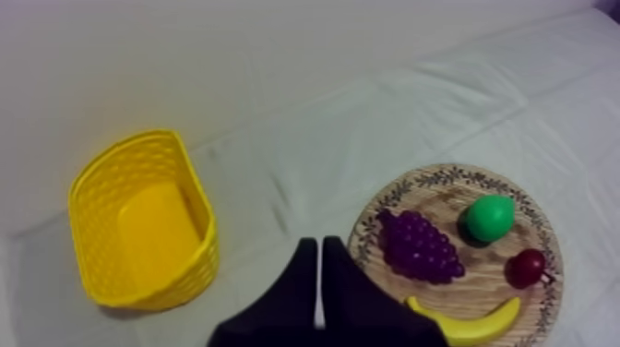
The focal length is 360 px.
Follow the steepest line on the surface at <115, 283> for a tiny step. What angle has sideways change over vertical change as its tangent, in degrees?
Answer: 15°
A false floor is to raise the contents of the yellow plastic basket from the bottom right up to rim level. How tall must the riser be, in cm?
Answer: 11 cm
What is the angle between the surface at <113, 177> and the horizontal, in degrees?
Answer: 86°
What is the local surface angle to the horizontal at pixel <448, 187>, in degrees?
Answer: 8°
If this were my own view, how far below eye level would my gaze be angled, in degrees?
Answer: 58°
